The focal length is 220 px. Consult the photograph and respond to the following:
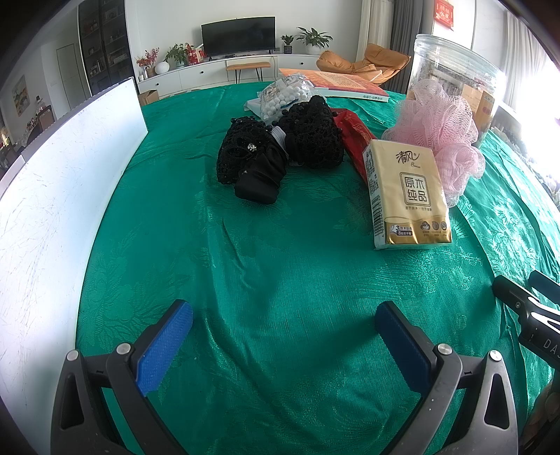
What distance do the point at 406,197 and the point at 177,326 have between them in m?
0.16

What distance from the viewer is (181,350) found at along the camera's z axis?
10.2cm

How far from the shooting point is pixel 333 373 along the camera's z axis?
9.6 cm

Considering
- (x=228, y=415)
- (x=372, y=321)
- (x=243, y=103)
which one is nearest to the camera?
(x=228, y=415)

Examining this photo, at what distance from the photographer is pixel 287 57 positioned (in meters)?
1.80

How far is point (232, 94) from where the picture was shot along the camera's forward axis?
333 millimetres

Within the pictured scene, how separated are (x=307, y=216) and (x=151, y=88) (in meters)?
2.92

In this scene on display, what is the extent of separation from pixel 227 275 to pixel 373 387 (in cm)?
11.0

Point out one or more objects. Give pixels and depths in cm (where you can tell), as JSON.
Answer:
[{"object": "book", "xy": [336, 81], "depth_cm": 33.0}, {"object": "white board", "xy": [62, 196]}, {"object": "green-clothed counter", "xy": [280, 266], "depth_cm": 13.4}, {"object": "pink bath pouf", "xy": [440, 128]}, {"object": "tissue pack", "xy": [407, 196], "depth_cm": 12.8}, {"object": "red packet", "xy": [353, 140], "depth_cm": 19.0}]

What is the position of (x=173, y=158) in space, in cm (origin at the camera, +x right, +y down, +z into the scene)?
(-12.5, -9.1, 20.9)

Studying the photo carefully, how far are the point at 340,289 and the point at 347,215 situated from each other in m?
0.06

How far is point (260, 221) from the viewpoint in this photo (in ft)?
0.51

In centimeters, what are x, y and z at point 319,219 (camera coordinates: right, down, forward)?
(2.6, -1.4, 15.6)

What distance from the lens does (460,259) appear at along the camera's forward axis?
0.13m

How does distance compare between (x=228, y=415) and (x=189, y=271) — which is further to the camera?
(x=189, y=271)

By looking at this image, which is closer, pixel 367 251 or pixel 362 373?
pixel 362 373

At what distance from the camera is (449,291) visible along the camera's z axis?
119 millimetres

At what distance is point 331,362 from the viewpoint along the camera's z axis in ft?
0.33
